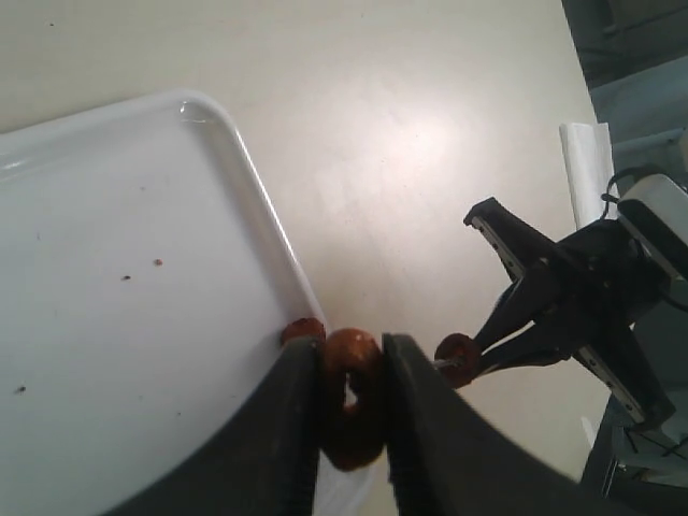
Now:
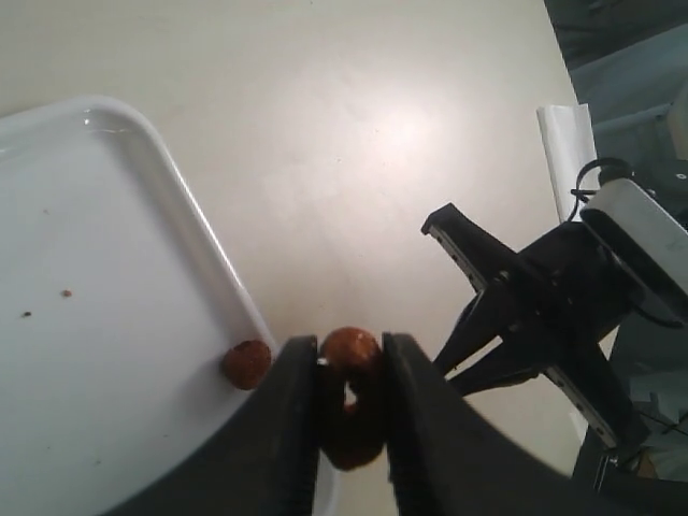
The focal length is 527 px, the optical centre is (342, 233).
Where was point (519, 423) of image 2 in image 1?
[535, 422]
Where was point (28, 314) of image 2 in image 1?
[127, 278]
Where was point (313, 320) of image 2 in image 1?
[358, 308]
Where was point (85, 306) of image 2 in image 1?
[172, 276]
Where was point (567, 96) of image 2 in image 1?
[586, 115]
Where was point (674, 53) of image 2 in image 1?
[687, 79]
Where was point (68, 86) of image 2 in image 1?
[162, 80]
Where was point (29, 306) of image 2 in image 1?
[128, 271]
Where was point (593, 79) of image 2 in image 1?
[608, 100]
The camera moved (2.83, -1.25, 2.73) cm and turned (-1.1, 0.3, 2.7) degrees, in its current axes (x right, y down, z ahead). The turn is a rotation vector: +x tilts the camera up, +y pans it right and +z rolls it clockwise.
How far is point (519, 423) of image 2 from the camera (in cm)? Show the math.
Same point in image 1: (535, 422)
Lens distortion: small
Without the rotation = (535, 422) rotated by (1.1, -0.3, -2.7) degrees = (539, 401)
Disparity in y = 401 - 423 = -22 px
Pixels from centre = 401 - 233 = 168 px
Depth = (focal length * move down - pixels from centre * move ahead) / disparity = (527 * (-1.25) - 168 * 2.73) / (-22) = (-658.75 - 458.64) / (-22) = -1117.39 / (-22) = 50.8 cm
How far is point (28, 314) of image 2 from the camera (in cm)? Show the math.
Same point in image 1: (127, 278)
Lens distortion: small
Without the rotation = (127, 278) rotated by (1.1, -0.3, -2.7) degrees = (126, 278)
Disparity in x = 126 - 28 = 98 px
Pixels from centre = 126 - 342 = -216 px
Depth = (focal length * move right - pixels from centre * move ahead) / disparity = (527 * 2.83 - (-216) * 2.73) / 98 = (1491.41 - (-589.68)) / 98 = 2081.09 / 98 = 21.2 cm
